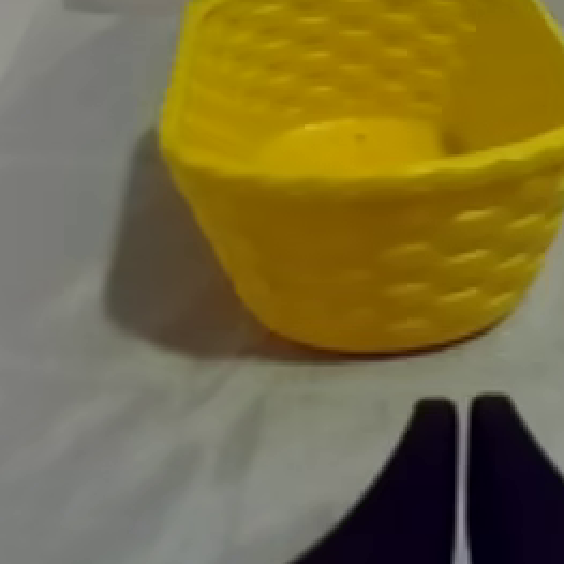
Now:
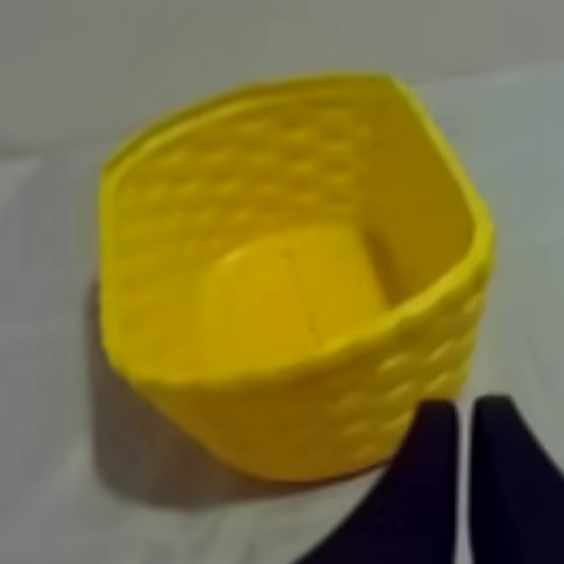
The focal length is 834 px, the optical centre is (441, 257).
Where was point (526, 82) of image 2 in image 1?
out of view
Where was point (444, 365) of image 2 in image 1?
[524, 244]
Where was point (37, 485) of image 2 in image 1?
[35, 305]
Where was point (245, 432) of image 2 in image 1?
[288, 263]
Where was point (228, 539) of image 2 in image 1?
[233, 395]
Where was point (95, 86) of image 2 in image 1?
out of view
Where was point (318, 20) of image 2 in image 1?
out of view
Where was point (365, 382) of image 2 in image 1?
[437, 230]
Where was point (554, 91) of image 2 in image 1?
out of view
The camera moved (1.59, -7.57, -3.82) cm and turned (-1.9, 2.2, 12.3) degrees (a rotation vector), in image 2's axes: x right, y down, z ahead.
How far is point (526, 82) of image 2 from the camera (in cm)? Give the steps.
Match in image 1: out of view, so can't triangulate
Estimated depth: about 70.5 cm
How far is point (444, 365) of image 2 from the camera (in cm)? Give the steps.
Match in image 1: (524, 244)
Lens distortion: small
With the camera's turn undone = (524, 244) rotated by (1.9, -2.2, -12.3) degrees = (484, 203)
Parallax in y = 203 - 365 = -162 px
Pixels from centre = 203 - 257 = -54 px
Depth = (focal length * move down - pixels from centre * move ahead) / parallax = (834 * (-7.57) - (-54) * (-3.82)) / (-162) = (-6313.38 - 206.28) / (-162) = -6519.66 / (-162) = 40.2 cm
